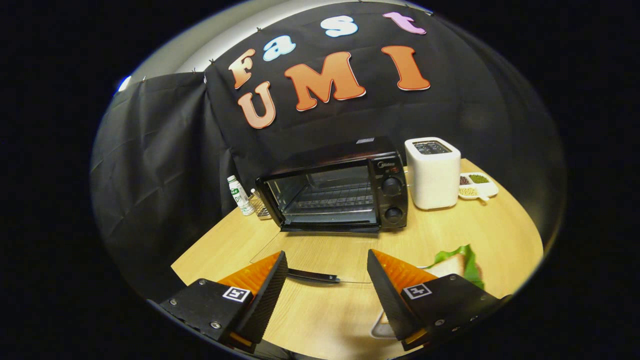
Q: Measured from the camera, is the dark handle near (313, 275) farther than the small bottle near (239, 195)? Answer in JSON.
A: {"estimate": false}
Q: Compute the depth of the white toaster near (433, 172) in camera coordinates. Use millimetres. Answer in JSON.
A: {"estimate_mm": 302}
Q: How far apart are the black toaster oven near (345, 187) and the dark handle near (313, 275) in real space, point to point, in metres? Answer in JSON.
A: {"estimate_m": 0.315}
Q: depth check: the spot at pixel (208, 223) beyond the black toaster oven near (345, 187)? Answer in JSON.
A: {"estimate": true}
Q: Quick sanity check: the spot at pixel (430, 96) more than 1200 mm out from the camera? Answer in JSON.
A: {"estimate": false}
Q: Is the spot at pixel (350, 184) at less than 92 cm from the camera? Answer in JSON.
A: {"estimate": true}
